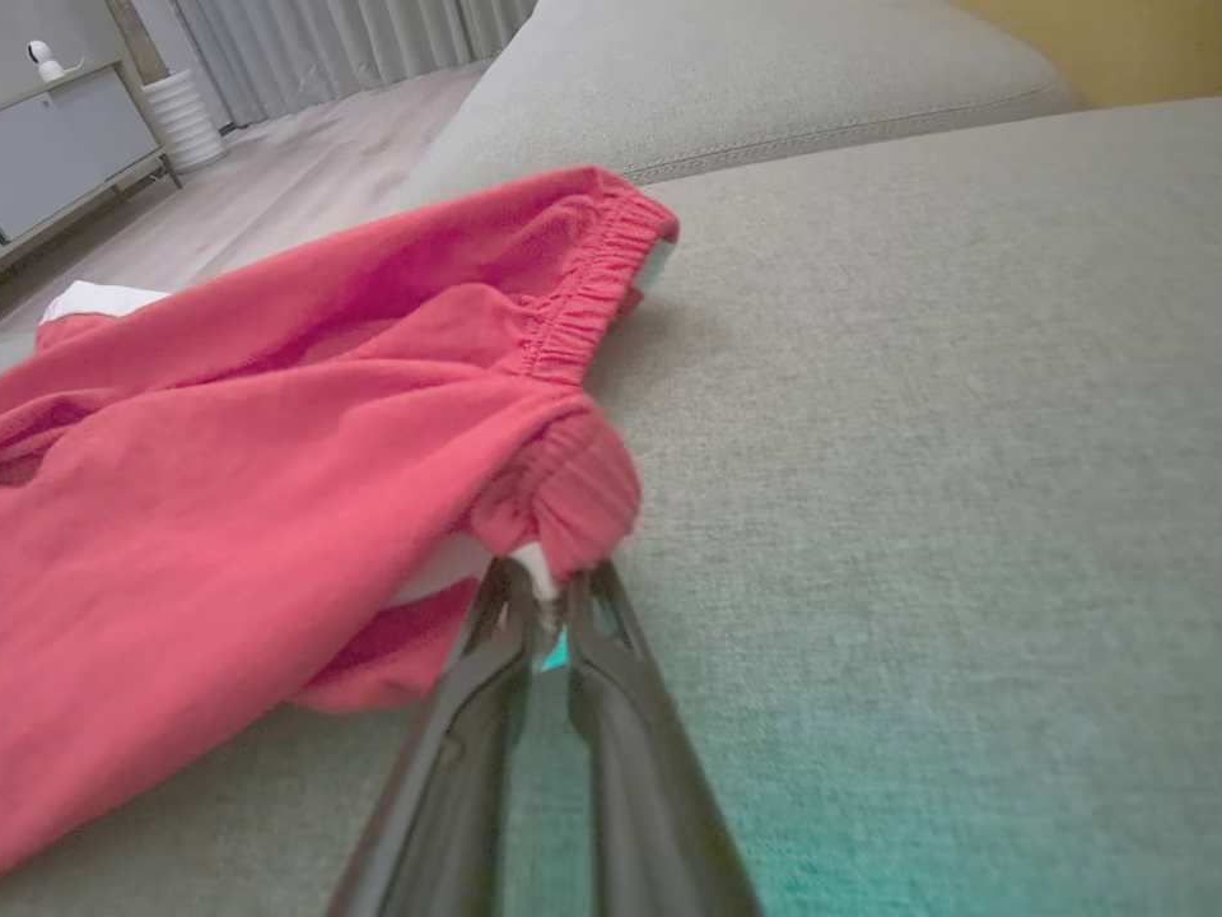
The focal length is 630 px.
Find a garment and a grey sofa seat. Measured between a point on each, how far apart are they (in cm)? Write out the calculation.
Garment: at (120, 581), depth ≈ 14.0 cm
Grey sofa seat: at (663, 91), depth ≈ 50.6 cm
Offset across the image ≈ 40.9 cm
Depth offset = 50.6 - 14.0 = 36.6 cm
Straight-line distance = √(offset across the image² + depth offset²) = √(40.9² + 36.6²) = 54.9 cm
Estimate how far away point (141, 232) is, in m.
2.246
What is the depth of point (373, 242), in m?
0.187
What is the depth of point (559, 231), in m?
0.185
